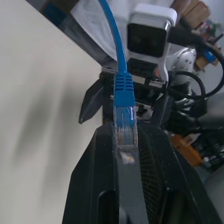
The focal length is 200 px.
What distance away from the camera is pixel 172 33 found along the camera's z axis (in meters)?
0.184

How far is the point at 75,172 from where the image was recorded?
66mm

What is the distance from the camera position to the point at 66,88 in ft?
1.364

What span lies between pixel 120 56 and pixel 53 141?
20.2 centimetres

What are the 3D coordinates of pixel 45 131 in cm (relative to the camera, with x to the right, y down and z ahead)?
(-9.6, 2.8, 28.9)

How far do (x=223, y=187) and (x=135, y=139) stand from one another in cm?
30.2

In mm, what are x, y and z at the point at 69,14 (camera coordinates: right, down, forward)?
(-190, -443, 893)

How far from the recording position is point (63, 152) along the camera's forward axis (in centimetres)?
28.8

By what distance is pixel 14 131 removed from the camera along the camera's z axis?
0.247 m

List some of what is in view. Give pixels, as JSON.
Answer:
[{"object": "clear plug", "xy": [124, 134]}]

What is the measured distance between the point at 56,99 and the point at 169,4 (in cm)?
78.3

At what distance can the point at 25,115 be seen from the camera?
27.8 cm

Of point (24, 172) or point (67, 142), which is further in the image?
point (67, 142)

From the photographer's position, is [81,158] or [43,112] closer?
[81,158]

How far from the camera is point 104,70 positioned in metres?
0.243

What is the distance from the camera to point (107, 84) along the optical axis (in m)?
0.223

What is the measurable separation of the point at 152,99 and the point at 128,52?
6.2 centimetres

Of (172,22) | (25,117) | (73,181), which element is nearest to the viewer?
(73,181)
